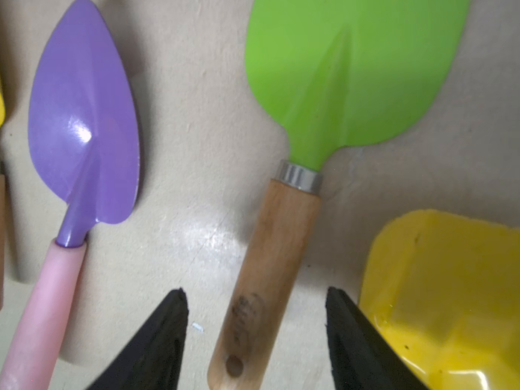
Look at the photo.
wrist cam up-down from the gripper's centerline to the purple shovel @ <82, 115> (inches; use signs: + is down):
-2.0
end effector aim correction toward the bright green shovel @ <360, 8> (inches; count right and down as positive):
(+1.5, -3.7)
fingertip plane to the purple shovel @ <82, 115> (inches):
2.4
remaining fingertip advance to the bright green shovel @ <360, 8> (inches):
1.8
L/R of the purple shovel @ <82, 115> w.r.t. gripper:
left
